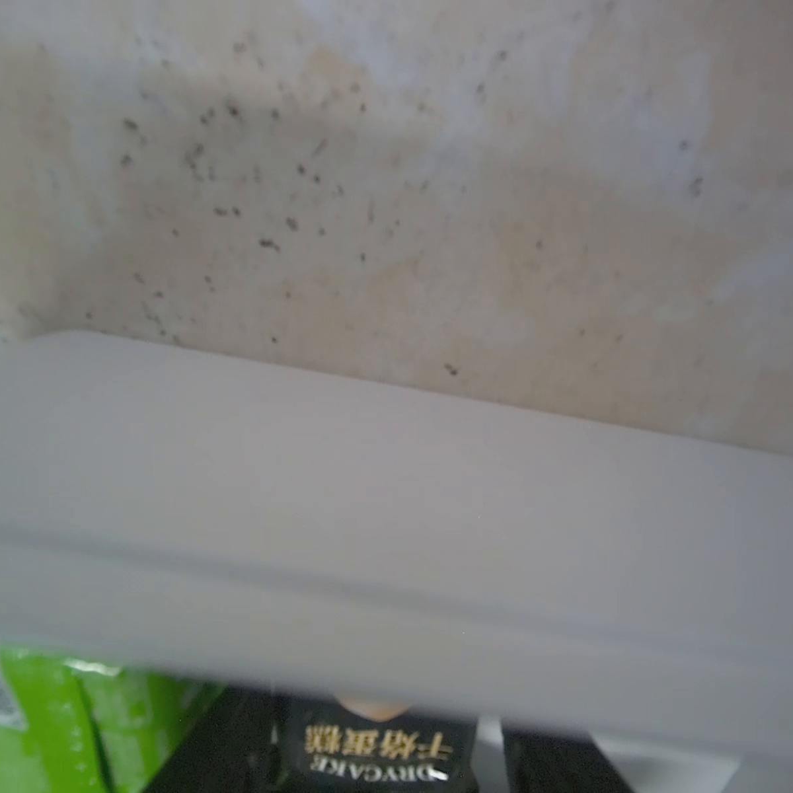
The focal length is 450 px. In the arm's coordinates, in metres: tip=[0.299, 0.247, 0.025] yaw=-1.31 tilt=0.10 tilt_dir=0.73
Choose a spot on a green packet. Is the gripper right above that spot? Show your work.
Green packet: at (38, 722)
Going straight down, the gripper lands at: (392, 668)
Error right in the picture: about -0.057 m
Error up in the picture: about 0.011 m (as if seen from straight overhead; perspective puts the point's pixel below the landing spot)
Picture right, in the arm's axes = (cos(yaw), sin(yaw)) = (cos(-1.31), sin(-1.31)) = (0.258, -0.966)
Picture up, in the arm's axes = (-sin(yaw), cos(yaw)) = (0.966, 0.258)
Move = error right * picture right + error up * picture up = -0.057 * (0.258, -0.966) + 0.011 * (0.966, 0.258) = (-0.004, 0.058) m
New position = tip + move = (0.299, 0.247) + (-0.004, 0.058) = (0.295, 0.305) m
Length of the move = sqrt((-0.004)^2 + 0.058^2) = 0.058 m
Lined up (within 0.02 m)? 0.058 >= 0.02, so no
